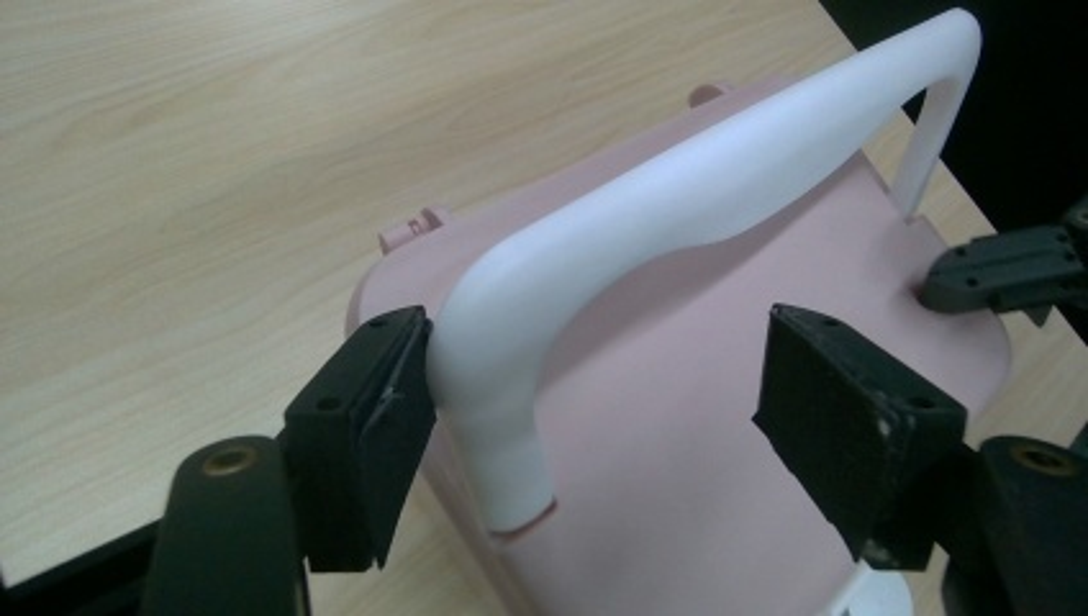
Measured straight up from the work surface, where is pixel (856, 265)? ~156 mm
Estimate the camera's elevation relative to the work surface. ~295 mm
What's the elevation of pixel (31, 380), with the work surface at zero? ~0 mm
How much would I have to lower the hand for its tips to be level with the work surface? ~193 mm
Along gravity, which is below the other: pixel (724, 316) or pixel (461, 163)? pixel (461, 163)
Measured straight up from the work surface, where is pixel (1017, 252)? ~177 mm
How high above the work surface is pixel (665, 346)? ~157 mm
